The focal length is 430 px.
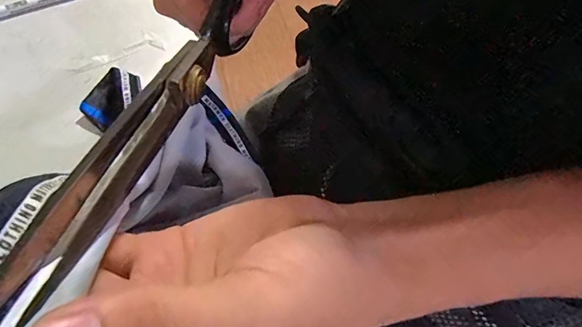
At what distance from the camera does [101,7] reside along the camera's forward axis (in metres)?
0.428

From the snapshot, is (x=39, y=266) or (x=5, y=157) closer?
(x=39, y=266)

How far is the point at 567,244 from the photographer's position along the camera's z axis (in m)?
0.216

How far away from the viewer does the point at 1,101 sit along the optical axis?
1.160 feet

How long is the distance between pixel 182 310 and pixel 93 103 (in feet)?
0.941

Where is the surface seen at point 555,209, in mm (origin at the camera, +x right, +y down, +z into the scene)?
(124, 21, 220)

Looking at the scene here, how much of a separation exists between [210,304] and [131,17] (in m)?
0.381

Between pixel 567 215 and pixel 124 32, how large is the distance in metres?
0.383

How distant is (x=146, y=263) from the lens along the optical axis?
0.156m

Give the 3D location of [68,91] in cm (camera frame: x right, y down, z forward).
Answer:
(-20.3, -6.4, 36.6)

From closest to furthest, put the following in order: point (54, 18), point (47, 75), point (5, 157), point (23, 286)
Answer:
point (23, 286)
point (5, 157)
point (47, 75)
point (54, 18)

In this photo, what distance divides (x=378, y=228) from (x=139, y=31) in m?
0.333

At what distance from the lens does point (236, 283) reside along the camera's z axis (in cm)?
12.2

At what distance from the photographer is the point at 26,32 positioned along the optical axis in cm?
39.9

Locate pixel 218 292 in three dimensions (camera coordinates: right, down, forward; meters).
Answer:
(-0.020, 0.035, 0.119)

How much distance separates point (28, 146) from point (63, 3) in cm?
17.6

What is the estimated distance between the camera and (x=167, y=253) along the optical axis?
0.162 metres

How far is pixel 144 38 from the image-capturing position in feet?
1.332

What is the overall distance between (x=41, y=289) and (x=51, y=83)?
321 mm

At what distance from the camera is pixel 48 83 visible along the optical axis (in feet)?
1.208

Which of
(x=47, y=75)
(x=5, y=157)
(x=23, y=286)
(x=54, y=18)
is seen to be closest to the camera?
(x=23, y=286)

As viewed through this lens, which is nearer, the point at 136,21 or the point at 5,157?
the point at 5,157
